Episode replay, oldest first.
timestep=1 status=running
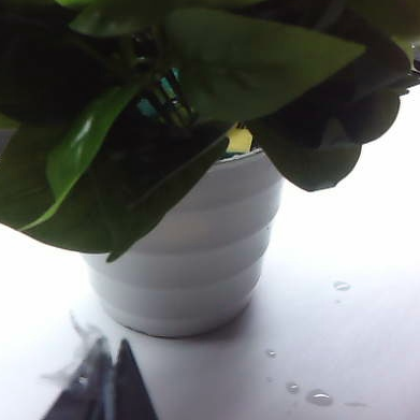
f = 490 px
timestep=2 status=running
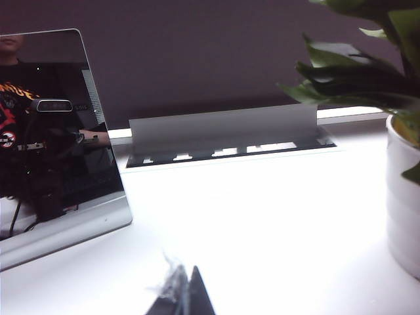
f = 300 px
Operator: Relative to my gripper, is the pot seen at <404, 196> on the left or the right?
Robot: Right
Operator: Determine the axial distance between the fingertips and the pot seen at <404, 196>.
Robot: 14.1 cm
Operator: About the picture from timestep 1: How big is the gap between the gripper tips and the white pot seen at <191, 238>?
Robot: 16.5 cm
